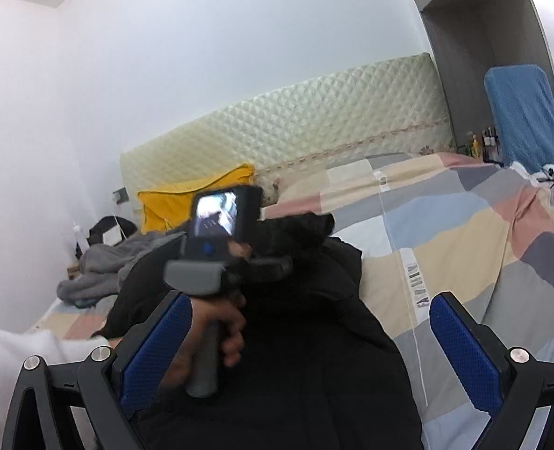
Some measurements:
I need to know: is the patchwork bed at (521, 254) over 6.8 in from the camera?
Yes.
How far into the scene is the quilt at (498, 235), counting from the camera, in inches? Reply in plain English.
The picture puts the quilt at (498, 235) at a depth of 17 in.
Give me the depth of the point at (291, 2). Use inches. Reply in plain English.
From the lens, the point at (291, 2) is about 45 in away.
